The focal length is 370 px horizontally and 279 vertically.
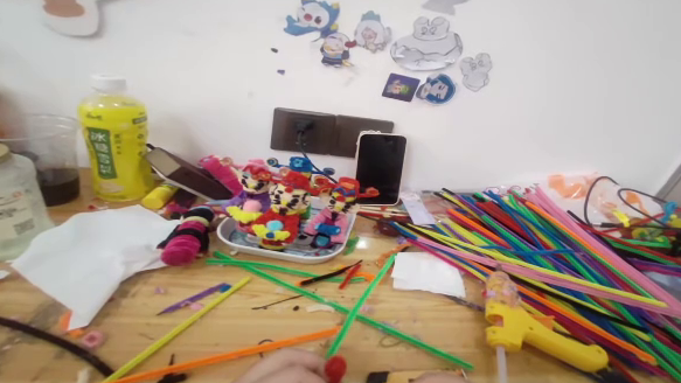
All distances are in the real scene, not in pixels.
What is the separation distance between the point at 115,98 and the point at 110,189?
0.151m

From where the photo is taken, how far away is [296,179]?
39.6cm

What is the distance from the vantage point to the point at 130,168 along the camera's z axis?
1.643 ft

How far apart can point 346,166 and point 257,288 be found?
254 millimetres

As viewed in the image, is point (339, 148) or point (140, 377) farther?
point (339, 148)

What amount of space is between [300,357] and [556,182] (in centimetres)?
54.5

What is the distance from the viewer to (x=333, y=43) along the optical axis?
0.453m

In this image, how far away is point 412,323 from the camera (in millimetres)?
377

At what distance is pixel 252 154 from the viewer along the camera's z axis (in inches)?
22.36

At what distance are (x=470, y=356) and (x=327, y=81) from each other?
17.33 inches

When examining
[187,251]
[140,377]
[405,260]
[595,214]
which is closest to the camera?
[140,377]

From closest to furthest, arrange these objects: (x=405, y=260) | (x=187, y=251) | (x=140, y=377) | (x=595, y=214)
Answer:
(x=140, y=377) → (x=187, y=251) → (x=405, y=260) → (x=595, y=214)

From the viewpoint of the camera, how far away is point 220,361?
0.329 metres

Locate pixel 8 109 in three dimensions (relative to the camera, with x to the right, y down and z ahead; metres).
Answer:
(-0.421, -0.146, 0.531)

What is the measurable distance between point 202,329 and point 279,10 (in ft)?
1.483

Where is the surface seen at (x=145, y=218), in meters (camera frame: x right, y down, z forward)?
(-0.218, 0.037, 0.470)

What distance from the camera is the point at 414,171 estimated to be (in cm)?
59.3

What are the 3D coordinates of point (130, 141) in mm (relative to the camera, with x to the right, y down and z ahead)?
(-242, -80, 469)

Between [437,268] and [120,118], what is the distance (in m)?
0.422

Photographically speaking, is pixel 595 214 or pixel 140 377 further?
pixel 595 214

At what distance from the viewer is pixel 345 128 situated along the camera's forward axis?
0.533m

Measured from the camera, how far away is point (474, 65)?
467 millimetres
